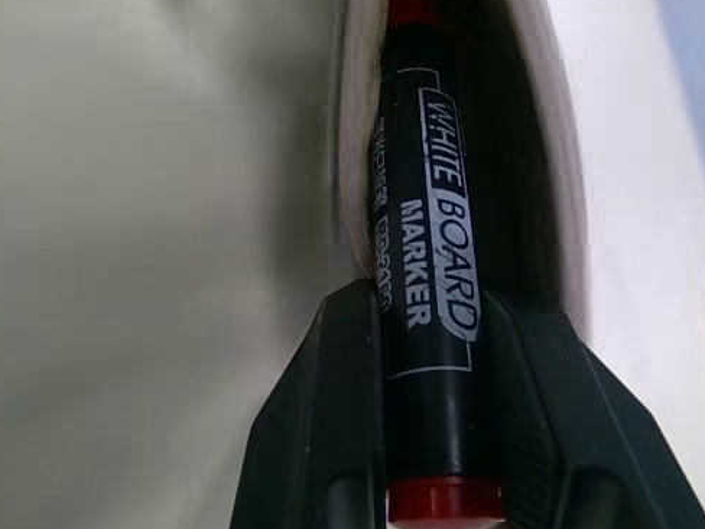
which nearer pixel (221, 216) vs pixel (584, 363): pixel (584, 363)
straight-line distance pixel (439, 470) to the red marker located at (428, 282): 2.7 cm
the red marker located at (428, 282) range from camera: 8.6 cm
